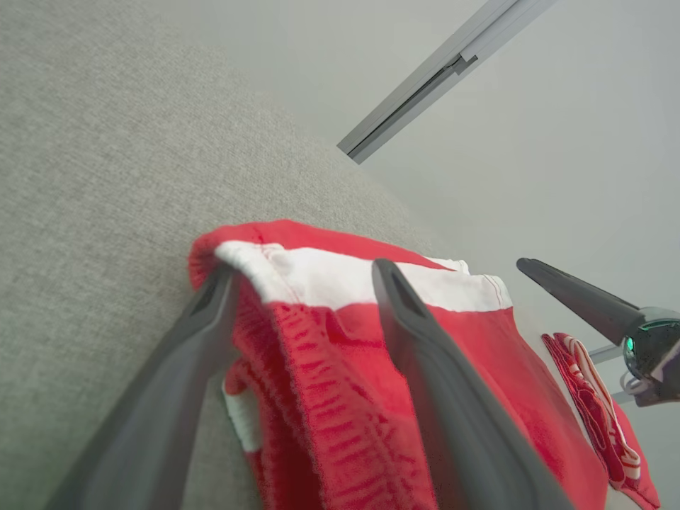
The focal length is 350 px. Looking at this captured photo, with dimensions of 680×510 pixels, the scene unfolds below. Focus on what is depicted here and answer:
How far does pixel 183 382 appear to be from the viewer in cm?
6.5

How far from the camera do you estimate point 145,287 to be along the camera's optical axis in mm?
113

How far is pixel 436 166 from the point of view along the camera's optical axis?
0.677m

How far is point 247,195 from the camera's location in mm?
176

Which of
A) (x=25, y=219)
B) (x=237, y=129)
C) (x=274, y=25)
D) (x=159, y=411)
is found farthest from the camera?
(x=274, y=25)

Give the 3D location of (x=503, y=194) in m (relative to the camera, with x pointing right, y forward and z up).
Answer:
(0.331, 0.723, 0.124)

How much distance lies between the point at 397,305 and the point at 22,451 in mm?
95

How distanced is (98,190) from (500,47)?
1.979 feet

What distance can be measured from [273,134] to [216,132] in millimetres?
56

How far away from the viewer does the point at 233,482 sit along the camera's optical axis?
105mm

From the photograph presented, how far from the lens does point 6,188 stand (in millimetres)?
97

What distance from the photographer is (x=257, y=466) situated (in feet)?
0.358

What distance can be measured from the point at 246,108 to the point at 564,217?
759 mm

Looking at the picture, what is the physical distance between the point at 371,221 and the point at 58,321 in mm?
208

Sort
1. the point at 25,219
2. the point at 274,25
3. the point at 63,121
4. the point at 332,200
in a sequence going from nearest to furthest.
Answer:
the point at 25,219 → the point at 63,121 → the point at 332,200 → the point at 274,25

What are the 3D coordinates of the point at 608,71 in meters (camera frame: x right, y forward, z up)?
(0.424, 0.549, 0.290)

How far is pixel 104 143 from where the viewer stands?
0.130m

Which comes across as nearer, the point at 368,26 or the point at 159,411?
the point at 159,411

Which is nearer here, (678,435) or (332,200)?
(332,200)

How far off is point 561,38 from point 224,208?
0.606m

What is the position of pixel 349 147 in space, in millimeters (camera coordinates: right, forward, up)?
(17, 642, 200)

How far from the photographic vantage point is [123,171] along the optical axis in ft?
0.427

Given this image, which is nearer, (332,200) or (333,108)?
(332,200)
